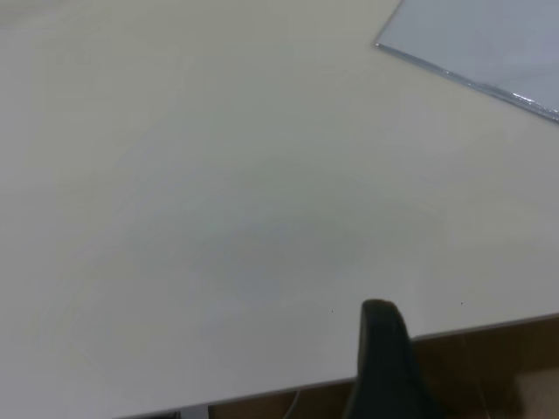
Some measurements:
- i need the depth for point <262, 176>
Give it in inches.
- About 21.1 in
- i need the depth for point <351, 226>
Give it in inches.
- About 20.1 in
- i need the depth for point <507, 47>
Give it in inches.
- About 23.2 in
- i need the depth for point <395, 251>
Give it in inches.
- About 19.6 in
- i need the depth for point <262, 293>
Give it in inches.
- About 19.1 in
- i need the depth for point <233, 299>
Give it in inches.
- About 19.0 in
